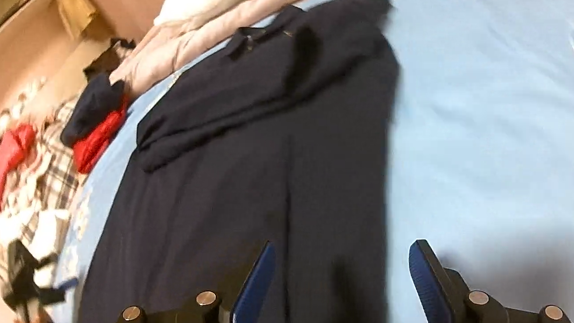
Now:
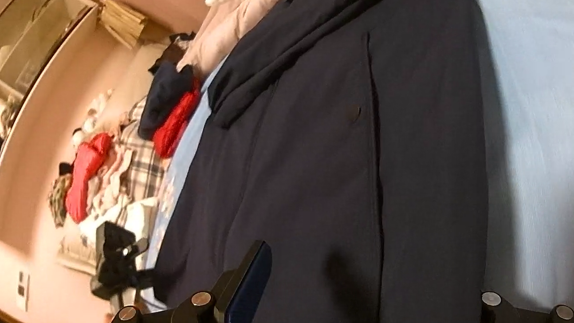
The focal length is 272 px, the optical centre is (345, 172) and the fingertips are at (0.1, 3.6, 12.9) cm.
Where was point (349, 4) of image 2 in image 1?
[285, 97]
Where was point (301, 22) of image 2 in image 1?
[238, 96]
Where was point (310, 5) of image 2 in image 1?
[250, 80]
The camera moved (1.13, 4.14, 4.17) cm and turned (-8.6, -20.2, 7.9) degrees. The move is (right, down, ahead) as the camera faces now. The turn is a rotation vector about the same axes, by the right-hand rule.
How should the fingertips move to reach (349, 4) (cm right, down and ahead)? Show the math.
Same point in image 1: (285, 97)
Lens distortion: too large to triangulate
Depth ≈ 21.5 cm
Right of the camera ≈ 0.4 cm
Down from the camera ≈ -15.4 cm
From the fingertips = (right, down, depth) − fingertips = (0.4, -15.4, 21.5) − (0.1, 3.6, 12.9) = (0.3, -19.0, 8.6) cm
Would the fingertips close on that exact spot? no
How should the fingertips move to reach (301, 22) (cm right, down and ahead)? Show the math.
Same point in image 1: (238, 96)
Lens distortion: too large to triangulate
Depth ≈ 26.4 cm
Right of the camera ≈ -4.8 cm
Down from the camera ≈ -16.5 cm
From the fingertips = (right, down, depth) − fingertips = (-4.8, -16.5, 26.4) − (0.1, 3.6, 12.9) = (-4.9, -20.1, 13.5) cm
Would the fingertips close on that exact spot? no
